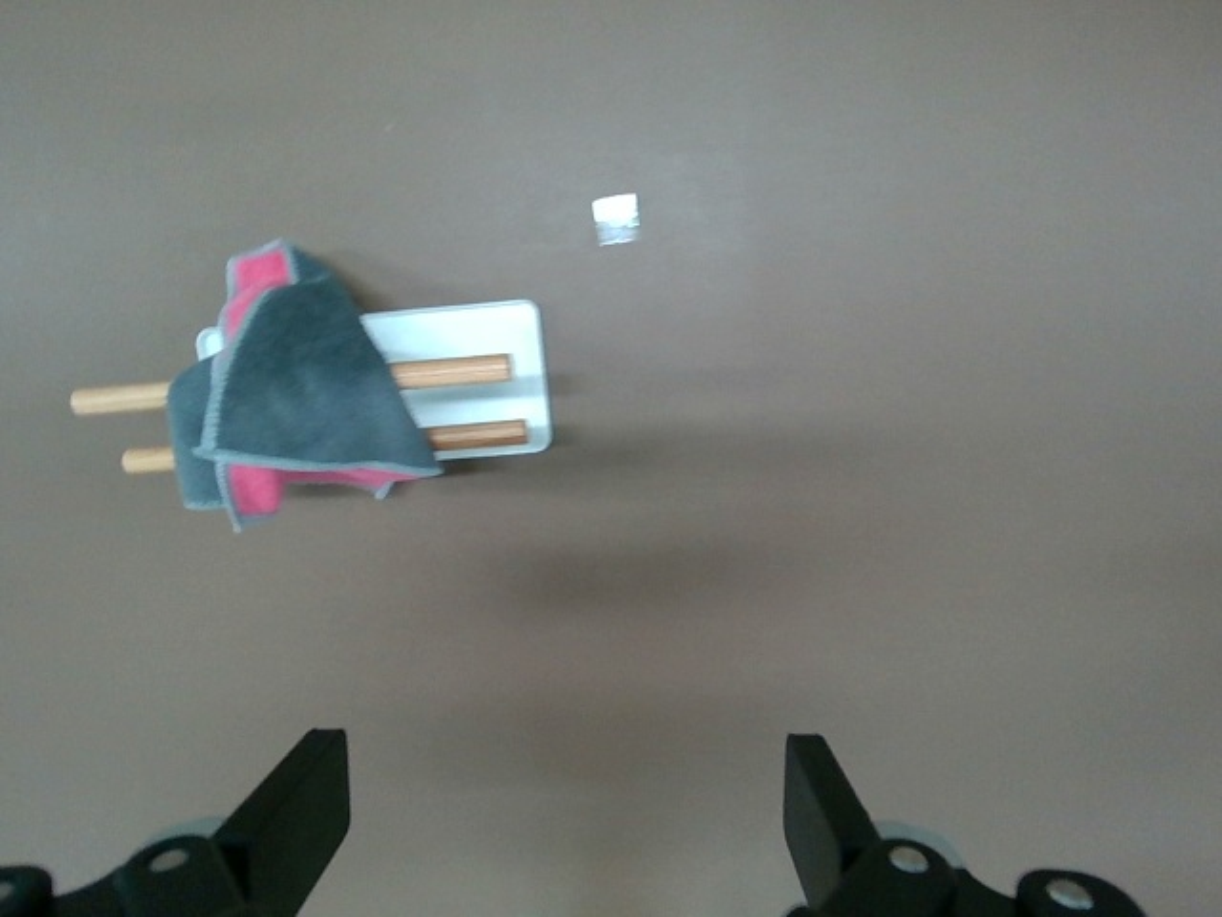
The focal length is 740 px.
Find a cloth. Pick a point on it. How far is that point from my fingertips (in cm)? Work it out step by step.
Where the fingertips would meet: pixel (570, 746), depth ~ 16.4 cm
Cloth: pixel (298, 402), depth ~ 38.5 cm
Ahead = object depth - fingertip depth = 38.5 - 16.4 = 22.1 cm
Right of the fingertips ~ -15.6 cm
Down from the fingertips ~ -9.6 cm
Distance = sqrt(ahead**2 + right**2 + down**2) = sqrt(22.1**2 + (-15.6)**2 + (-9.6)**2) = 28.7 cm
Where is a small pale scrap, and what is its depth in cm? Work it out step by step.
Location: (617, 218)
Edges: (613, 195), (620, 243)
Size in the image = sqrt((620 - 613)**2 + (243 - 195)**2) = 49 px
Actual size ~ 3.1 cm
Depth = focal length * actual size / size in the image = 740 * 3.1 / 49 = 46.8 cm
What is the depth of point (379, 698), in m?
0.571
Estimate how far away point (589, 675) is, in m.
0.563
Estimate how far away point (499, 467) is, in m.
0.532
